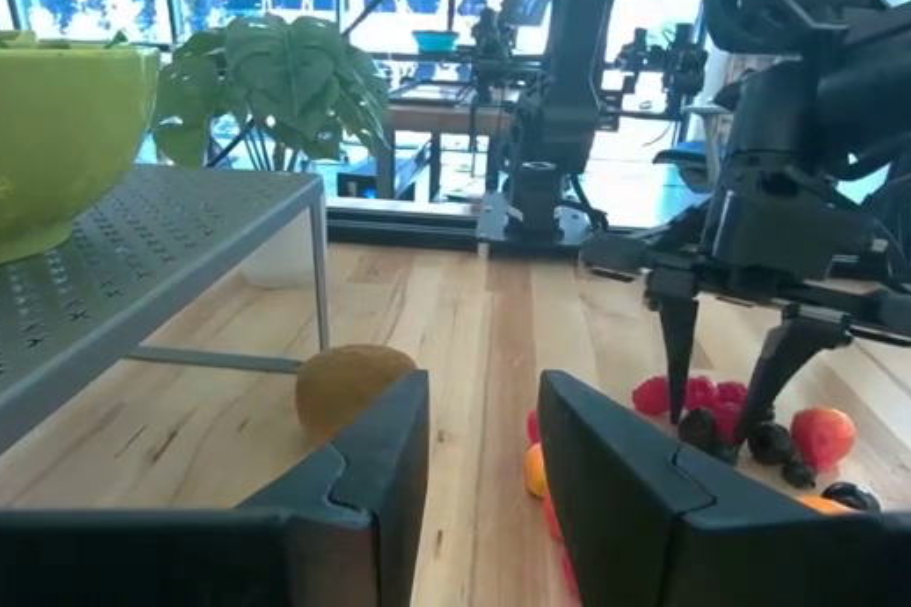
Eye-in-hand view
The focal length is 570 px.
What's the actual width across the red strawberry seen at x=822, y=430? No need to be exact. -> Around 33 millimeters, I'd say.
The red strawberry seen at x=822, y=430 is how far from the camera? No need to be exact. -> I'd estimate 317 millimeters.
